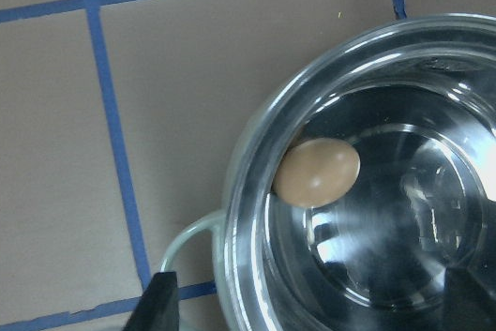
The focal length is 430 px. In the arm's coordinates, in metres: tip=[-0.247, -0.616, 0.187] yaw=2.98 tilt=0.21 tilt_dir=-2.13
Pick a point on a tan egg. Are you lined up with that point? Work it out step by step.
Tan egg: at (318, 171)
Going straight down, the gripper lands at: (277, 225)
Offset right in the picture ≈ 0.024 m
Offset up in the picture ≈ 0.037 m
Picture right, in the arm's axes = (cos(yaw), sin(yaw)) = (cos(2.98), sin(2.98)) = (-0.987, 0.161)
Picture up, in the arm's axes = (-sin(yaw), cos(yaw)) = (-0.161, -0.987)
Move = offset right · picture right + offset up · picture up = 0.024 · (-0.987, 0.161) + 0.037 · (-0.161, -0.987) = (-0.030, -0.033) m
Target = tip + move = (-0.247, -0.616) + (-0.030, -0.033) = (-0.277, -0.649) m
Distance to move = √((-0.030)² + (-0.033)²) = 0.045 m
Lined up (within 0.02 m)? 0.045 ≥ 0.02, so no
